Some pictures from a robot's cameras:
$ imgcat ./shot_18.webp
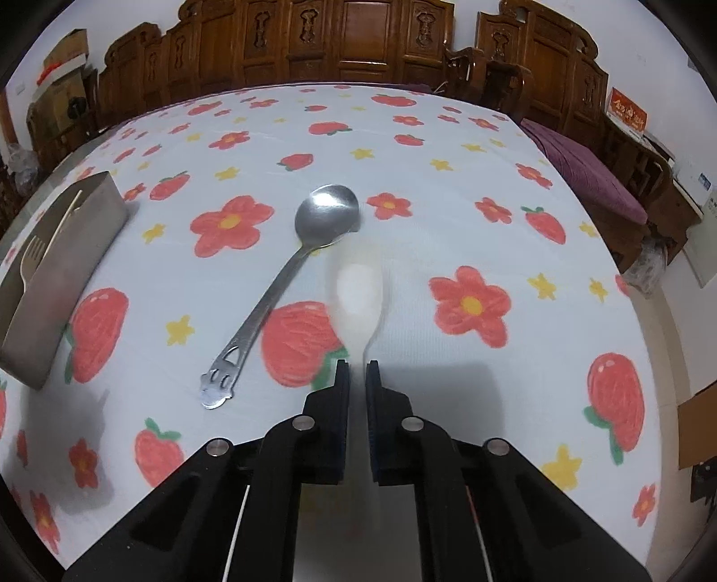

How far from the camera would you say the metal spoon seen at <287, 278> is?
About 16.1 centimeters
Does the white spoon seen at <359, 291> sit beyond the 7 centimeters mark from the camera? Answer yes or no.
Yes
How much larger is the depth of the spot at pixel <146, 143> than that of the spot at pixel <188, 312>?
About 17.4 centimeters
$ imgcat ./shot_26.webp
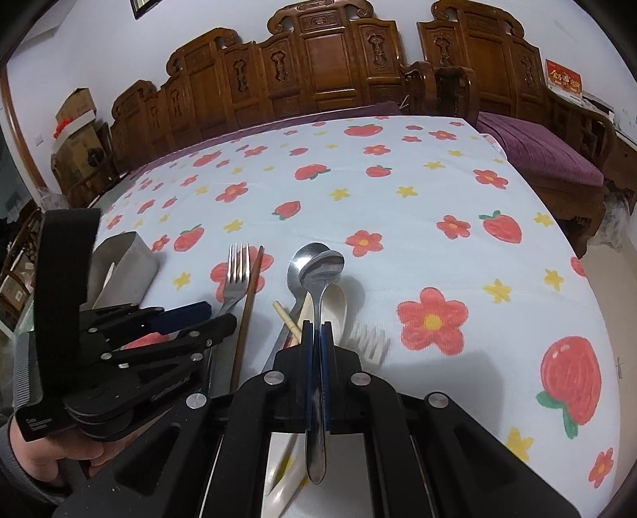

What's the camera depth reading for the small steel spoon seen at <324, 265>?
About 15.4 centimeters
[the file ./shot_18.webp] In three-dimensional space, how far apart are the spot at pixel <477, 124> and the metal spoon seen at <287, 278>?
About 41.3 centimeters
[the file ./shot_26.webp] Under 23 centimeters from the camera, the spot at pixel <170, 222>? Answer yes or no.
No
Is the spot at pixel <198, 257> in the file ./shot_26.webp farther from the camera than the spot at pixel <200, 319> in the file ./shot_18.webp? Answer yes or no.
Yes
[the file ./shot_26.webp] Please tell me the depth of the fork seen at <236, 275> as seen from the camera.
About 23.3 centimeters
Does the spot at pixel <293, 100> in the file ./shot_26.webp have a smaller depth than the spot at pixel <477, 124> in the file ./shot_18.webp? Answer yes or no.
No
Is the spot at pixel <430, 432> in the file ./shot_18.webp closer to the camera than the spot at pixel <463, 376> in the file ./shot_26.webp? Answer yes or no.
Yes
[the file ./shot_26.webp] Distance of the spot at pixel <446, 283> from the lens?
About 18.2 centimeters
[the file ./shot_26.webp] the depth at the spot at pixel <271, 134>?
About 55.1 centimeters
